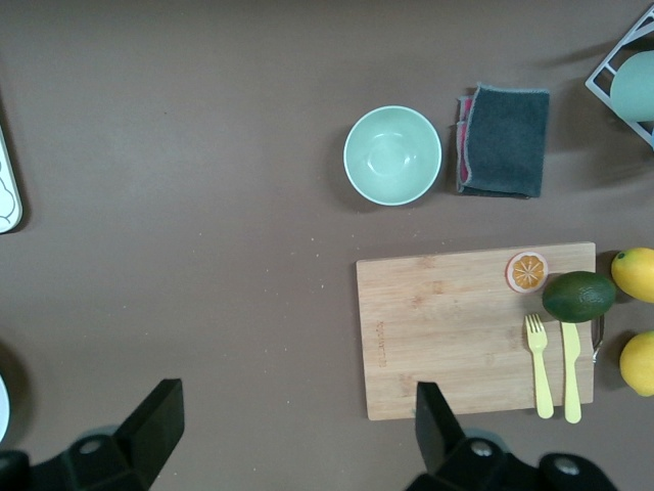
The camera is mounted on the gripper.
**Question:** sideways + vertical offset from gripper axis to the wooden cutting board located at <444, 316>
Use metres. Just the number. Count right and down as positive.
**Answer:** [0.174, 0.082]

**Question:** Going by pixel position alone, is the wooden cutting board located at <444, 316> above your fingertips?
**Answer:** yes

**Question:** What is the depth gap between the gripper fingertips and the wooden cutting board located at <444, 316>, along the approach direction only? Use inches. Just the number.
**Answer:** 14.9

